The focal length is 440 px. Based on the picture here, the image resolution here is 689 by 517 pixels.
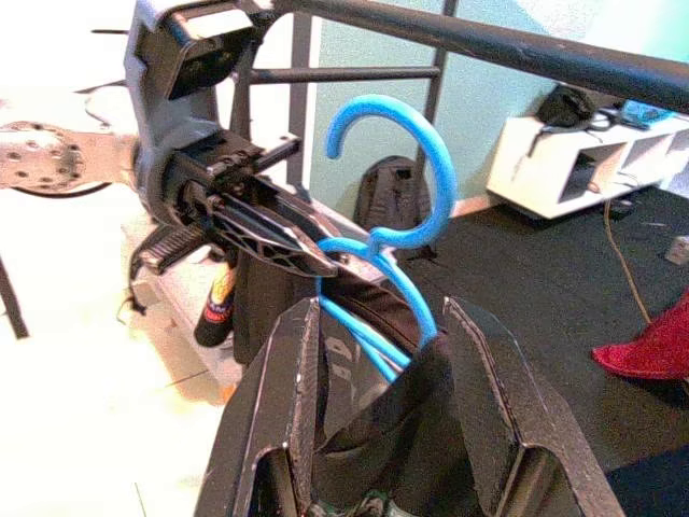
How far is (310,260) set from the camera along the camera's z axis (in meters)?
0.184

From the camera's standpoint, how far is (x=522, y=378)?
0.252 ft

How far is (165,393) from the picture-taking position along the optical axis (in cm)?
106.0

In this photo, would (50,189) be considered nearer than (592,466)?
No

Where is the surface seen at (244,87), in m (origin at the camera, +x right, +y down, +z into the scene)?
(-0.102, -0.169, 0.441)

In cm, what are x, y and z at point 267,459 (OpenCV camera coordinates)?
(-1.1, 3.1, 6.4)

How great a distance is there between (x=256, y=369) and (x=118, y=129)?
0.746 ft

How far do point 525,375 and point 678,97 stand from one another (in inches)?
6.38

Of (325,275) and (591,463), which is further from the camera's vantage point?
(325,275)

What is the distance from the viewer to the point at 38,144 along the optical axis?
248 mm

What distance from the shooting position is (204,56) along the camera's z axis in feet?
0.598

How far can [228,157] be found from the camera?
21.0cm

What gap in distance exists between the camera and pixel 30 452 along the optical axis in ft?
3.113

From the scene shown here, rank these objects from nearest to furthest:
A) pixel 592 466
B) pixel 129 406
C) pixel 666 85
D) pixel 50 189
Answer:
pixel 592 466 < pixel 666 85 < pixel 50 189 < pixel 129 406

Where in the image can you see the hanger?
(440, 176)

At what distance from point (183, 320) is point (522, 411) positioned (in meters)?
0.919

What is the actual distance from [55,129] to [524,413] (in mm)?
282

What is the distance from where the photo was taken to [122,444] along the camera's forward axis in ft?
3.198
